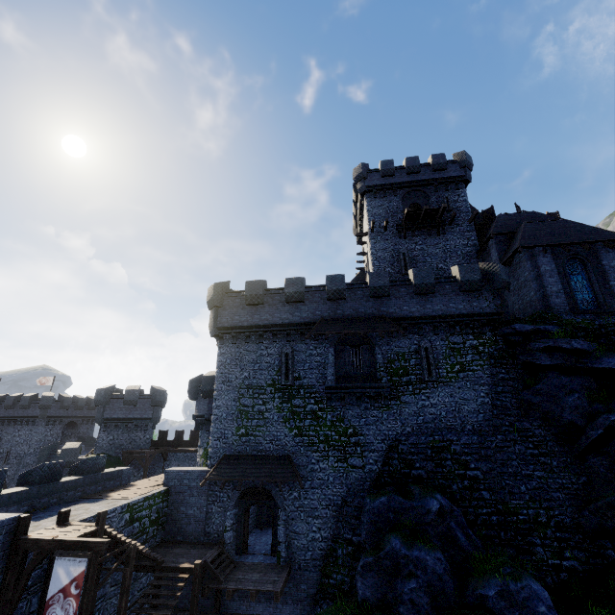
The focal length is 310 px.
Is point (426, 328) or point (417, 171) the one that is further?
point (417, 171)

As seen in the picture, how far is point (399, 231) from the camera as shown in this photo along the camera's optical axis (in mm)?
29453

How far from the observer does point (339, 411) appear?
19.7 m

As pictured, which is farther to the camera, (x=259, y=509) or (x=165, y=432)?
(x=165, y=432)

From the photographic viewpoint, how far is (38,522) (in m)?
13.0

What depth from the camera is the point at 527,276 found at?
69.7ft

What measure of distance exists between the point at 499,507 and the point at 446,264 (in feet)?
61.6

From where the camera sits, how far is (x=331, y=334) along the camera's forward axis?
70.6 ft

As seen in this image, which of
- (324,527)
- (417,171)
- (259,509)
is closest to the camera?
(324,527)

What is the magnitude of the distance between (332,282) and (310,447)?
36.1 feet

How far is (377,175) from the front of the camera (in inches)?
1253

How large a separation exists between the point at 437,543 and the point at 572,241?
20541 millimetres

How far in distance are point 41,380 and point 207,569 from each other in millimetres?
57007

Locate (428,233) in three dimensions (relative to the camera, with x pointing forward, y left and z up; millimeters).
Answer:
(29141, -11429, 7057)

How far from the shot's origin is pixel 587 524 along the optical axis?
50.0 ft

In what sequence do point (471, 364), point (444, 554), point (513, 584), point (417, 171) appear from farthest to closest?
point (417, 171), point (471, 364), point (444, 554), point (513, 584)

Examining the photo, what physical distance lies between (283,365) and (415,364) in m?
8.73

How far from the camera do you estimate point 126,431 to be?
111 ft

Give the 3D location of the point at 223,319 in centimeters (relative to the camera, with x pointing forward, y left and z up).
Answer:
(2266, 620, -89)

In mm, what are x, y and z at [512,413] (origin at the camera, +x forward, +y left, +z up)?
(18109, -12082, -6253)

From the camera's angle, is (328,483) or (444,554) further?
(328,483)

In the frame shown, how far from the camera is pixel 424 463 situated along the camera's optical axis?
1766 cm

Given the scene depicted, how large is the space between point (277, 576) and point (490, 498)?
39.2 ft
